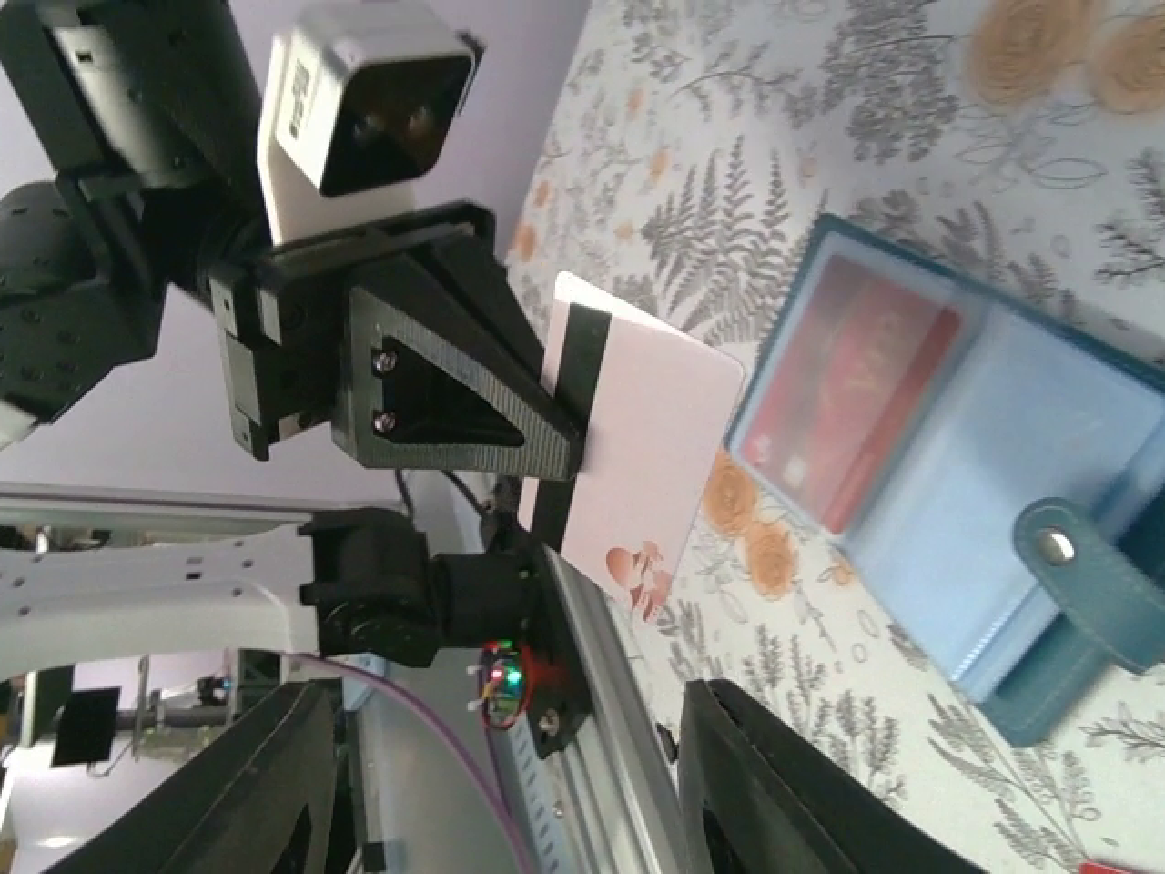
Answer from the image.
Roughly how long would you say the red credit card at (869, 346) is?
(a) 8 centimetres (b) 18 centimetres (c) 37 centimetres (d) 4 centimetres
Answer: (a) 8 centimetres
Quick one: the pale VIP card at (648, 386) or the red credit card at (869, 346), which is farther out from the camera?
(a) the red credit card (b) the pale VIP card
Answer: (a) the red credit card
